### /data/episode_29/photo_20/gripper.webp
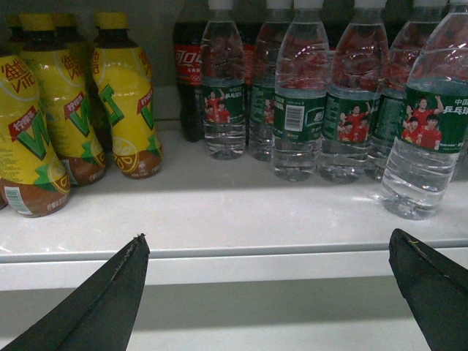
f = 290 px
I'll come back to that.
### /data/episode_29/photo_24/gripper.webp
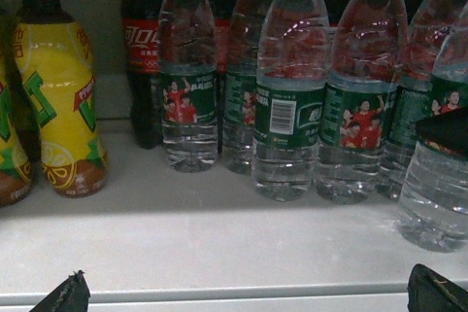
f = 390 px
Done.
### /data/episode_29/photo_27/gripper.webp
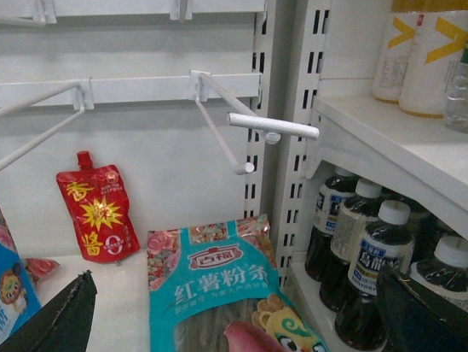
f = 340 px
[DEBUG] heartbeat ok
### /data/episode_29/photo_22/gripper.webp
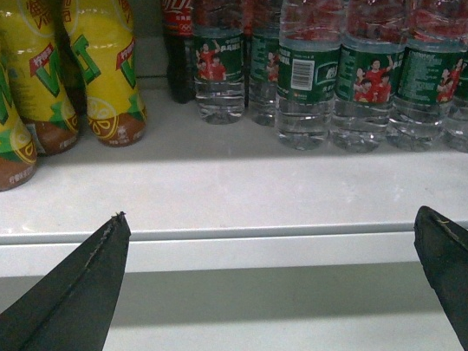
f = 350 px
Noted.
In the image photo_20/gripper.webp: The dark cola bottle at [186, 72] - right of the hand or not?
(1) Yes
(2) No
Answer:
(2) No
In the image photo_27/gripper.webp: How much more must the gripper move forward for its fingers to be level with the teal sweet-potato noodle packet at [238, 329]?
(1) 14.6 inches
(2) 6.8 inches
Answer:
(2) 6.8 inches
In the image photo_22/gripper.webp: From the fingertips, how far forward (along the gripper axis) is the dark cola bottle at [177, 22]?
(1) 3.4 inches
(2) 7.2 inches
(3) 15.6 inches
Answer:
(3) 15.6 inches
